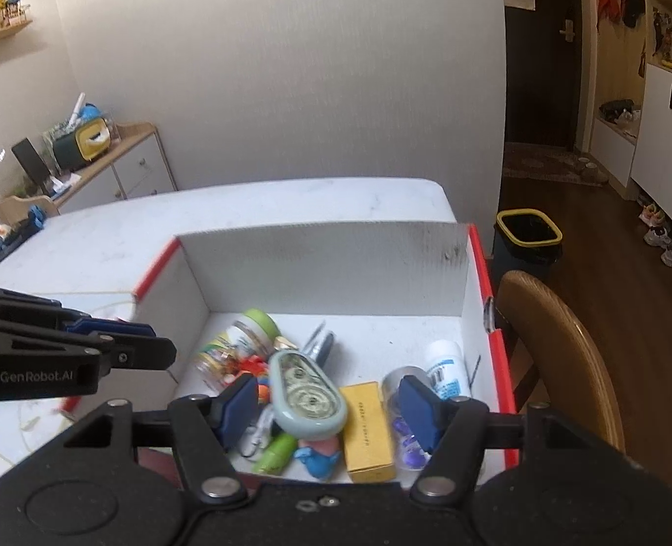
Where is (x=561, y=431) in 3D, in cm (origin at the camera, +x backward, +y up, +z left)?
(-7.1, -3.8, -5.6)

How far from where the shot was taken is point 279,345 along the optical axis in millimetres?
313

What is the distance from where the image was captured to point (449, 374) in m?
0.253

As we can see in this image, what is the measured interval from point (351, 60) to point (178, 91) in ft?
2.081

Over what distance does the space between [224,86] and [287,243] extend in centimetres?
108.0

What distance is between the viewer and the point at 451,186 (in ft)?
4.168

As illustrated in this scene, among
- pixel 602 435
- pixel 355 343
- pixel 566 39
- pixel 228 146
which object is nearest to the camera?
pixel 602 435

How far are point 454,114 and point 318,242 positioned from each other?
1.017m

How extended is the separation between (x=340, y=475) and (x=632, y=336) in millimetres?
1472

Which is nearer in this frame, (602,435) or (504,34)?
(602,435)

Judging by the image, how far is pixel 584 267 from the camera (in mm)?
1430

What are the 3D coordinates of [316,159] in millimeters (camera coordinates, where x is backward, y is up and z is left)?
(-1276, 409, 70)

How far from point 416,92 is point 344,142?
0.309 meters

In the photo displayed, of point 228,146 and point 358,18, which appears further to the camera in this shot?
point 228,146

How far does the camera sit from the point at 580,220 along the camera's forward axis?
5.679 feet

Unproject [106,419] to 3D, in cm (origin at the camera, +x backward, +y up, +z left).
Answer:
(-7.1, -3.5, 5.6)

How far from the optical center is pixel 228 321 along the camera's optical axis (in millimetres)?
381

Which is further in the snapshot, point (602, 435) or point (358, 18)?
point (358, 18)

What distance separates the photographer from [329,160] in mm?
1269

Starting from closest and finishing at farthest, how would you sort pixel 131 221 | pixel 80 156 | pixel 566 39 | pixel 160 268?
pixel 160 268
pixel 131 221
pixel 80 156
pixel 566 39

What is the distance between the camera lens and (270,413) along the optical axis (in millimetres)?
268

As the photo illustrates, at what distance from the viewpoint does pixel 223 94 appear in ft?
3.764

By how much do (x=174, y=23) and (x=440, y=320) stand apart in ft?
4.295
